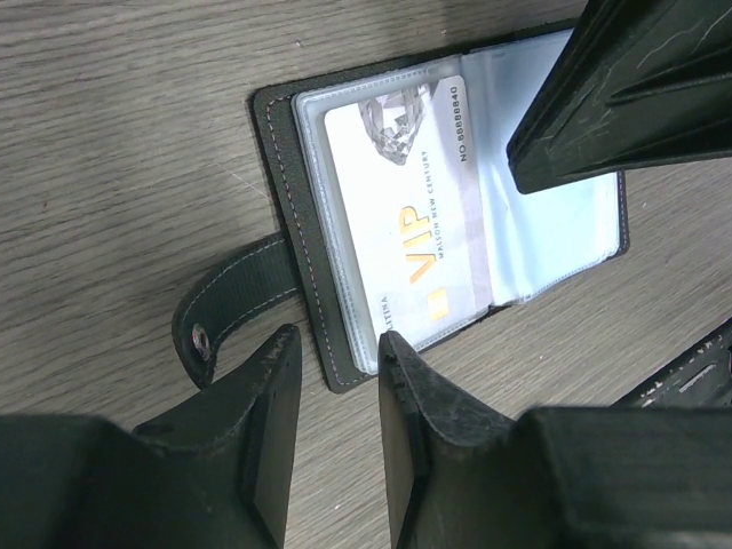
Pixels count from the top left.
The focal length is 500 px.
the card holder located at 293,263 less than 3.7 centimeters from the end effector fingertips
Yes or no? yes
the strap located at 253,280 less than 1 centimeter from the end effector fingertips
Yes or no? no
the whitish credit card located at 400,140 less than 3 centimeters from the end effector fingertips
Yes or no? no
